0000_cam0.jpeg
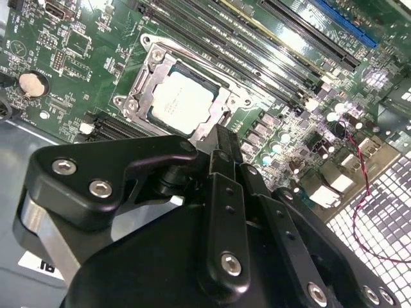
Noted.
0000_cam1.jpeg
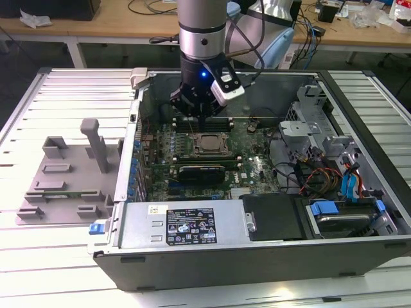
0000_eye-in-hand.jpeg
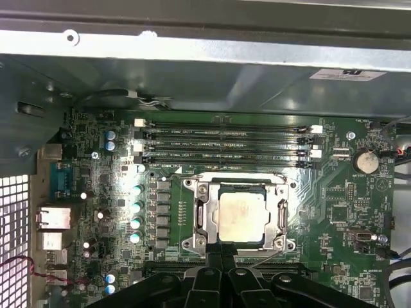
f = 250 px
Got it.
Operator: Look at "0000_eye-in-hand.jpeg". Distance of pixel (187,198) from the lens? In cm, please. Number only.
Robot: 23.0
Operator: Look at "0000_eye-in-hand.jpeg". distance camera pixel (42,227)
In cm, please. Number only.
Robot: 19.6
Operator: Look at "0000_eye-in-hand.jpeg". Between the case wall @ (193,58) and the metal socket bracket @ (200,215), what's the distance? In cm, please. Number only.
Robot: 16.9
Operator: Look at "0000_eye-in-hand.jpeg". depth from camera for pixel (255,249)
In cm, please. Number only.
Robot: 22.8
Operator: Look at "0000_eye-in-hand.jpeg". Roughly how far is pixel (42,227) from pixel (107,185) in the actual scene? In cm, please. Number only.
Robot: 5.8
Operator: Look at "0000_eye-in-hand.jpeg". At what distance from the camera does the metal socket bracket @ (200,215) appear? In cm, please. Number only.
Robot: 22.5
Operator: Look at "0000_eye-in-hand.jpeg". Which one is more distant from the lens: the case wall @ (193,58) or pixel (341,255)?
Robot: pixel (341,255)
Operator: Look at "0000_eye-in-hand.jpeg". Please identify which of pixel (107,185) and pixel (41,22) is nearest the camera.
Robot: pixel (41,22)
